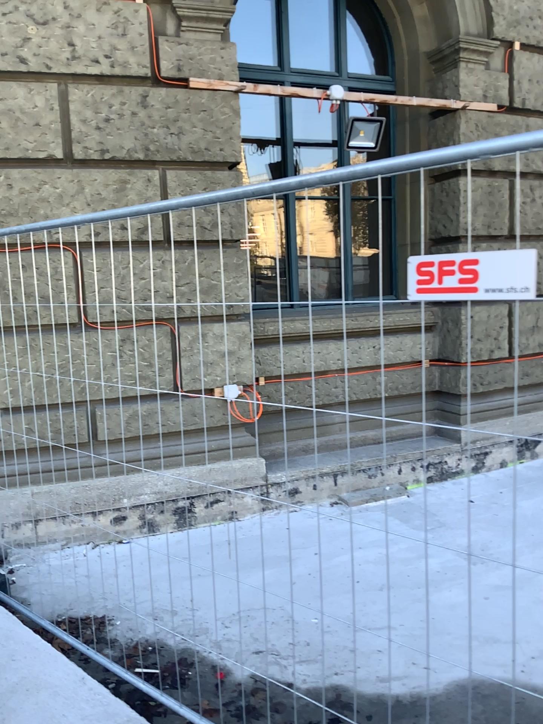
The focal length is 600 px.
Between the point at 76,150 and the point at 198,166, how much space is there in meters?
0.76

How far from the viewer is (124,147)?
381cm

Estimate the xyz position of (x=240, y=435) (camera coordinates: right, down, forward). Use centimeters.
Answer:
(-21, 58, 426)

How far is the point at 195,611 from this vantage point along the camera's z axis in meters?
3.12

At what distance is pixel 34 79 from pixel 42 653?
3.17 m

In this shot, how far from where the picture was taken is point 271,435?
15.1ft

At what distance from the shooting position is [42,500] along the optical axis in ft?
12.5

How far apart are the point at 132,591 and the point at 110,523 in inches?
28.5

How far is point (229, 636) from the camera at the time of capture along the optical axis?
2920 mm

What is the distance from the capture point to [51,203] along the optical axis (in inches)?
146

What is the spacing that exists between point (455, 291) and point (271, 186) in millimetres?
581

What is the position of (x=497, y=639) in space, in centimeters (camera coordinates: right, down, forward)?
(105, 131, 275)

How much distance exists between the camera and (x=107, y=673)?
2559mm

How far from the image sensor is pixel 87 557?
3535 millimetres

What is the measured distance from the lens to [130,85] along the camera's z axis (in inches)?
148

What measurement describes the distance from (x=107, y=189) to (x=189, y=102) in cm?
78

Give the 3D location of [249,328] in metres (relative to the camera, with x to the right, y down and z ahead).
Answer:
(-0.09, -0.11, 2.58)
